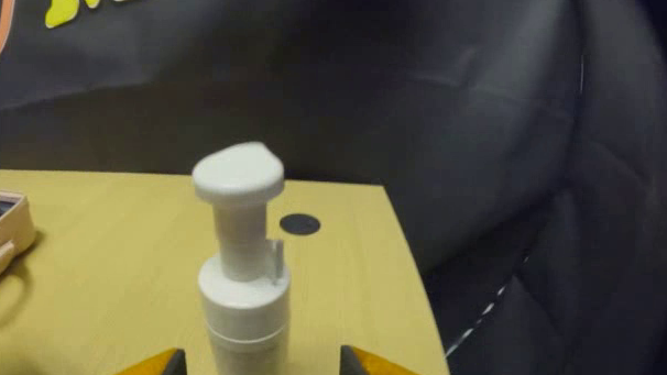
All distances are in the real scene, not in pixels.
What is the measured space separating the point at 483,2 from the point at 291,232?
1.866ft

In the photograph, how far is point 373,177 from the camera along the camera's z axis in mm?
678

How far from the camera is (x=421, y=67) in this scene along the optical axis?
1.916 feet

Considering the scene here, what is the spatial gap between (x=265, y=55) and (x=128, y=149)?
0.35 m

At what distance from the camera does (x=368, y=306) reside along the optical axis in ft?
1.13

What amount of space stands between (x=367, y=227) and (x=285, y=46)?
34.9 cm

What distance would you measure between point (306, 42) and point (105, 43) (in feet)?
1.25

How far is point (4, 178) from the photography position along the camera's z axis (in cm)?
59.1

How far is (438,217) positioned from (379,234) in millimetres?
292

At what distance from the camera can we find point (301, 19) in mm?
533

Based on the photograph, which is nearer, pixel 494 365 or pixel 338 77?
pixel 338 77

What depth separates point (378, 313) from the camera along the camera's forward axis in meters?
0.33

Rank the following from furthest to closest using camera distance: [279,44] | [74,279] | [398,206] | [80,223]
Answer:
[398,206] > [279,44] > [80,223] > [74,279]

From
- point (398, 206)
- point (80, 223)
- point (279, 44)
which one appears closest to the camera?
point (80, 223)

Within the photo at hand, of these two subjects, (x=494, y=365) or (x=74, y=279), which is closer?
(x=74, y=279)

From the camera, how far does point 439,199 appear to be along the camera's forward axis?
0.71 metres

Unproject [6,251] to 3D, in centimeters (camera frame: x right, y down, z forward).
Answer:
(-37.2, 7.2, 28.4)

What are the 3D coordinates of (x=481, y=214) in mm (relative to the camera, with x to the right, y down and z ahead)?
(319, 56, 731)

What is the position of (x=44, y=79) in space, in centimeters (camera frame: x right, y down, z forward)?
(-59.9, -29.8, 57.1)

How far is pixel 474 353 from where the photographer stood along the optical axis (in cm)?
93.0

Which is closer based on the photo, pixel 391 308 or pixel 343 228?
pixel 391 308

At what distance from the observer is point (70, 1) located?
1.641ft

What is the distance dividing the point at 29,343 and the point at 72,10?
69.9cm
